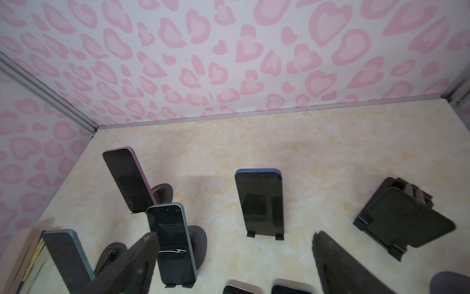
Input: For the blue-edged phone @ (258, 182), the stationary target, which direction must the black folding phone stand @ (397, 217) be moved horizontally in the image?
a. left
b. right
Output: a
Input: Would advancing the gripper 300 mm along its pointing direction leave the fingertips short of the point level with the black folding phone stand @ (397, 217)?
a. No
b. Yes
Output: a
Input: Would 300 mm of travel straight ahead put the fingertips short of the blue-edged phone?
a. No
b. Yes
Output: a
